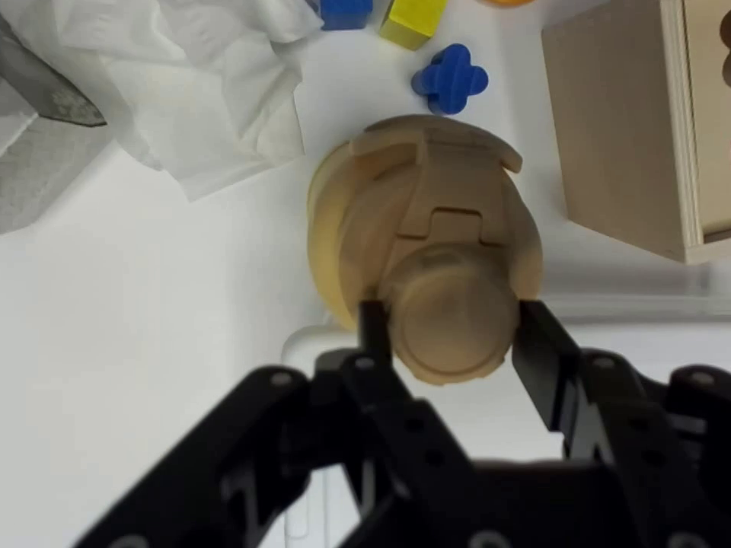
So how far away from us is pixel 313,58 in this picture in mm? Answer in JSON.
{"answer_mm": 374}
Which is closer to where the photo was taken from, pixel 97,49 or pixel 304,197? Answer in JSON.
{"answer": "pixel 97,49"}
Length of the straight line joining pixel 313,58 and pixel 97,49 in mm? Answer in JSON.
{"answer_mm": 133}
What's the 3D distance pixel 97,301 to pixel 160,250 in mm? Answer in JSON.
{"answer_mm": 61}
camera to pixel 160,250 distance pls
(in mm) Answer in JSON.
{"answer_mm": 396}
